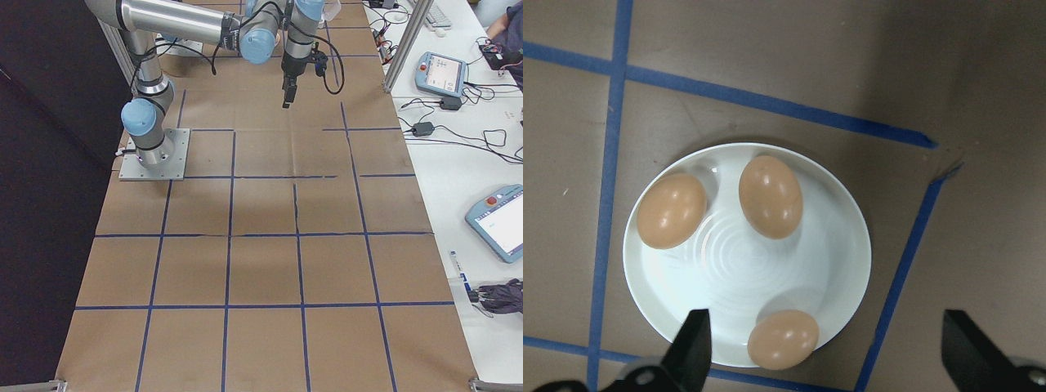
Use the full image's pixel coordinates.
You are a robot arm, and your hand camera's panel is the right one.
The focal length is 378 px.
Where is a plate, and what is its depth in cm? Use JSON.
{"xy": [727, 282], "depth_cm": 30.5}
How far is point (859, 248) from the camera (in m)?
0.289
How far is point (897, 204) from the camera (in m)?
0.292
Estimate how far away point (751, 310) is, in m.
0.313
